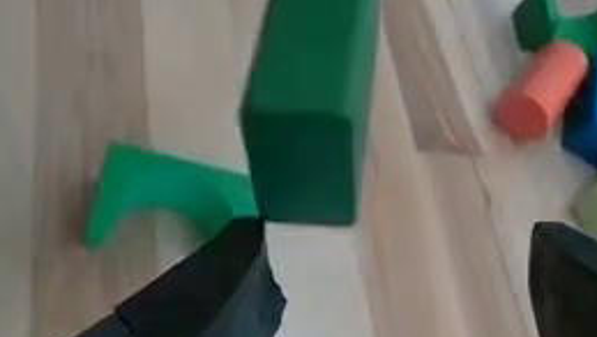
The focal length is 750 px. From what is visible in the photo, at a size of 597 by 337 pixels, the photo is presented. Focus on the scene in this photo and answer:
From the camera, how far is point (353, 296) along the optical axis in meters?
0.317

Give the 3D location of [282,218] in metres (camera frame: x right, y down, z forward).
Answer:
(-0.002, 0.007, 0.101)

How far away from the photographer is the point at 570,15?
18.54 inches

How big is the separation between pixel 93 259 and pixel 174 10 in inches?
5.19

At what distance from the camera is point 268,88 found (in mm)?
89

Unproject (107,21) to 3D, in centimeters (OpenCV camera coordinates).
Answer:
(-8.6, -6.7, 34.1)

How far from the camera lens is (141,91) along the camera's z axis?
0.329 metres

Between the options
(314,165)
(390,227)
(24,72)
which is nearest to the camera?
(314,165)

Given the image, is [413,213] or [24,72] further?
[413,213]

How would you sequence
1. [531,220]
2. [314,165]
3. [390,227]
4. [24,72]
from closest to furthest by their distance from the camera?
[314,165] < [24,72] < [390,227] < [531,220]

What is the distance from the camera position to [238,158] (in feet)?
1.083

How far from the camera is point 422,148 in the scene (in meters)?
0.370

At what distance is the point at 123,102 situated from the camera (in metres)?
0.323

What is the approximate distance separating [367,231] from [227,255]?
247 millimetres

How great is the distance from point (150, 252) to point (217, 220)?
2.8 cm

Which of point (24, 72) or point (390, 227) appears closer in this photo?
point (24, 72)

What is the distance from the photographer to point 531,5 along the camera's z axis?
43.2 cm

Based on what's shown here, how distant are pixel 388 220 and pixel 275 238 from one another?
5.7cm

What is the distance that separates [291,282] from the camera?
0.310 meters

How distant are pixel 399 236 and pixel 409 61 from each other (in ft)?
0.348

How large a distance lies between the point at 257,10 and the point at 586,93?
0.611 feet

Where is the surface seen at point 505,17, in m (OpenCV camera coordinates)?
(0.128, -0.093, 0.447)
